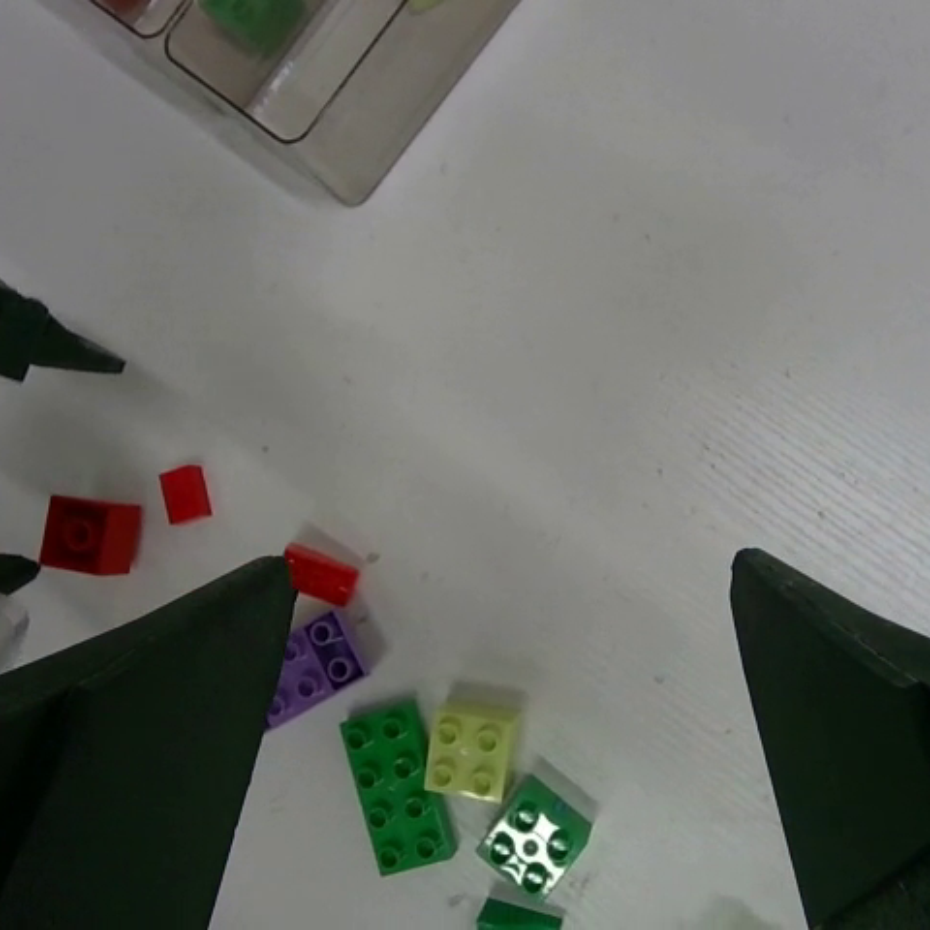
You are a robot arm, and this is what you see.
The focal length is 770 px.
Q1. For alignment with the small green brick @ column 384, row 741, what lateral step should the arm take?
A1. Left by 5.6cm.

Q2. side-to-side offset of the purple brick @ column 324, row 663 from fingertips
A2. Left by 8.0cm.

Q3. Could you estimate how far the tiny red brick @ column 186, row 495 is from the fingertips of the gripper?
A3. Around 24.2cm.

Q4. find the forward offset of the small green brick @ column 384, row 741 from the fingertips along the tool axis
A4. Around 3.4cm.

